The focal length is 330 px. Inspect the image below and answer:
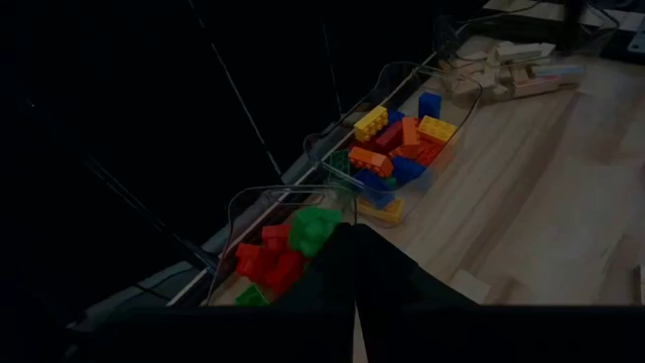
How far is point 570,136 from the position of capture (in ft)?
1.741

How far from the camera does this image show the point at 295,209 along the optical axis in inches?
20.87

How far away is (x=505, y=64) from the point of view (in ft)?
2.121

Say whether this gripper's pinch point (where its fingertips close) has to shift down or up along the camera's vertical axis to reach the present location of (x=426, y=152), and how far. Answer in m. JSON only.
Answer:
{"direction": "up", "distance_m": 0.071}

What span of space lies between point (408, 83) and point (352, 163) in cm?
23.4

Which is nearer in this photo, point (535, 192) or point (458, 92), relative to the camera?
point (535, 192)

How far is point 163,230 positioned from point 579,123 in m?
1.430

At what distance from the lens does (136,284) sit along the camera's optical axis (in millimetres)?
1452

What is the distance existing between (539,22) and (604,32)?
0.123m

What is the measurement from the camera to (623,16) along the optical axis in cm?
68.4

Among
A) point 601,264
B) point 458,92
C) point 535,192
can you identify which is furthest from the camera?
point 458,92

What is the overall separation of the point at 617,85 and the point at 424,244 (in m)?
0.486

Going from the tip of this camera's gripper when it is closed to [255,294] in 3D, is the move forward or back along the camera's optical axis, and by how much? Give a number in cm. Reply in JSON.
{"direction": "forward", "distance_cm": 32.3}

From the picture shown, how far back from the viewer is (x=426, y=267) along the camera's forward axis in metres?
0.440

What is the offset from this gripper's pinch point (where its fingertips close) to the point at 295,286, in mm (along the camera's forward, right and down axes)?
(-45, -16, 1)

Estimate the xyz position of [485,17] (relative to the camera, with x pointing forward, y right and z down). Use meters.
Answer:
(0.767, 0.380, -0.397)

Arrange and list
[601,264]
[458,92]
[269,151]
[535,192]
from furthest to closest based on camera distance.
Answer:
[269,151], [458,92], [535,192], [601,264]

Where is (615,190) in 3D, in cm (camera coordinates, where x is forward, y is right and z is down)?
(45.8, 41.2, 0.7)

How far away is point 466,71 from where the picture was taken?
0.641 metres

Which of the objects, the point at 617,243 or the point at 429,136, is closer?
the point at 617,243

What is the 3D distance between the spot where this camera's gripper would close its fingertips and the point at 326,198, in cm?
42.1

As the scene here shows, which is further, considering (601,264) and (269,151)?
(269,151)

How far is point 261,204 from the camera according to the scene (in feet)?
1.727

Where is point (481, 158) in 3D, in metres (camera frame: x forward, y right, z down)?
(0.536, 0.258, -0.043)

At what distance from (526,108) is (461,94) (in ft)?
0.383

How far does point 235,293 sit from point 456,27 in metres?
0.686

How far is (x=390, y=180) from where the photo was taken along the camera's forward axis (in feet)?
1.638
